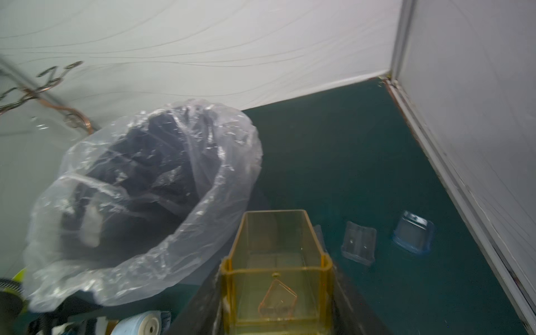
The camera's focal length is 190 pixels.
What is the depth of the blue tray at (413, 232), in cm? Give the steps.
Actual size ≈ 7.0 cm
Opposite edges: (407, 250), (422, 218)
Size in pixels = √((422 − 407)² + (250 − 218)²) = 35 px
Distance from the camera = focal length × actual size ÷ size in pixels = 190 × 7.0 ÷ 35 = 38.0 cm
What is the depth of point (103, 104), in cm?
70.3
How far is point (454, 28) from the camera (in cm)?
39.2
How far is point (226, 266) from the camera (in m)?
0.086
